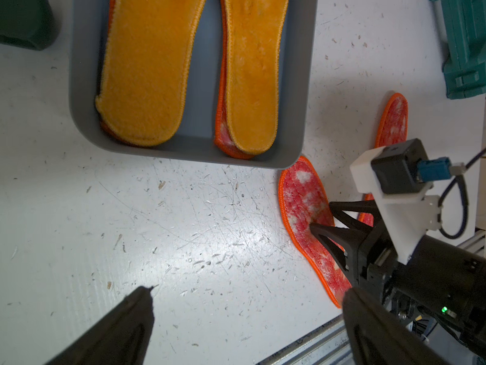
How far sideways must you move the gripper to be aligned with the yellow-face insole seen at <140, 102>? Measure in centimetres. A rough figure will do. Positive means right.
-9

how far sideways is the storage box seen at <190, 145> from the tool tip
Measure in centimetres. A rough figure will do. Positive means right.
-6

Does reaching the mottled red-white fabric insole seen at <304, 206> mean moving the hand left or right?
right

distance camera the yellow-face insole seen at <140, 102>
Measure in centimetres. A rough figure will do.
16

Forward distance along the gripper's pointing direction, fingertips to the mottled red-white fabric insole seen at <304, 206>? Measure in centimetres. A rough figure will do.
16

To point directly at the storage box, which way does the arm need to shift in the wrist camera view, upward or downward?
up

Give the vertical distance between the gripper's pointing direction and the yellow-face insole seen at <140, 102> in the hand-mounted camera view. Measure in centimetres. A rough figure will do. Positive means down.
-7

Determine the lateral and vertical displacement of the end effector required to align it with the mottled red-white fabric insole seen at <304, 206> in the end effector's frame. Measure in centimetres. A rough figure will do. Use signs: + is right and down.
[7, 6]

